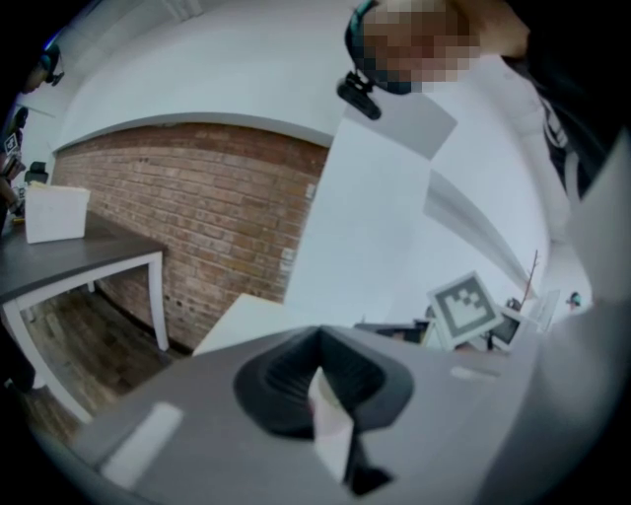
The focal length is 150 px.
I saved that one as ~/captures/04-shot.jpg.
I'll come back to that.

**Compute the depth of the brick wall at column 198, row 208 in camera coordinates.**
About 0.589 metres.

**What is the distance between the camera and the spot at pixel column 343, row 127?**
Maybe 0.429 metres.

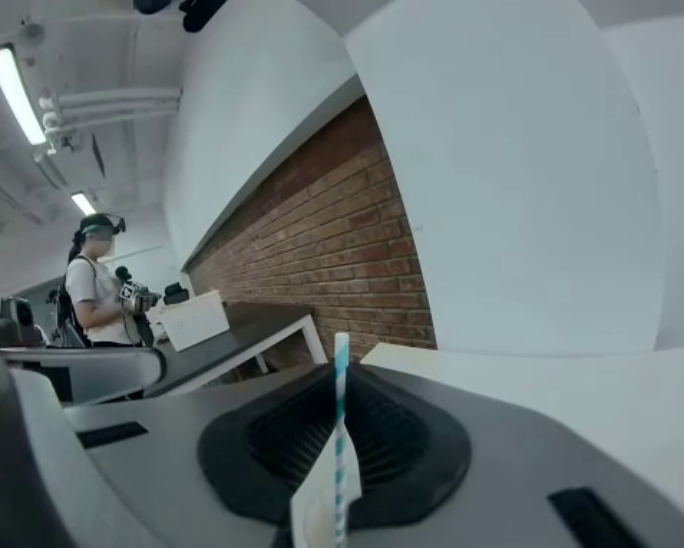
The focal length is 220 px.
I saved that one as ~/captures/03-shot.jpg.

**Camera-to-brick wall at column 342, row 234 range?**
0.771 metres or so.

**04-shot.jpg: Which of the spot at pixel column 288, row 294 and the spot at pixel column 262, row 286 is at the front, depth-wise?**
The spot at pixel column 288, row 294 sits closer.

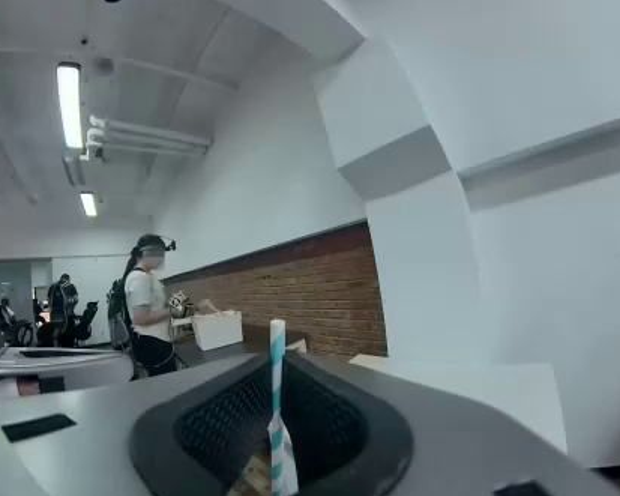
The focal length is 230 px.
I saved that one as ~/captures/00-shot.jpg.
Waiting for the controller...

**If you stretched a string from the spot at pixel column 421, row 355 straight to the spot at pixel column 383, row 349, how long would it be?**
Around 0.339 metres.

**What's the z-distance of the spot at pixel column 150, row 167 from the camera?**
2.866 metres or so.

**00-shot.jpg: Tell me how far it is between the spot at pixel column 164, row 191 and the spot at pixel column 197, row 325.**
3.523 metres

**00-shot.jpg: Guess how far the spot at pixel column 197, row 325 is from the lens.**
It's about 1.343 metres away.

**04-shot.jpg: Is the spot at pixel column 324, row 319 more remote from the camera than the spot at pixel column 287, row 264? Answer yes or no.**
No

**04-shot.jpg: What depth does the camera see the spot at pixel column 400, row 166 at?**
Its depth is about 0.466 metres.

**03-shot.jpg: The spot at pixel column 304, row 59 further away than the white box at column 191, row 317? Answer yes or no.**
No

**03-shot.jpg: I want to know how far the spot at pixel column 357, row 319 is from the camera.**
Estimated at 0.866 metres.

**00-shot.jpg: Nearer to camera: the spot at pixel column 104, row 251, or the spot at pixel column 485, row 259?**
The spot at pixel column 485, row 259 is closest.

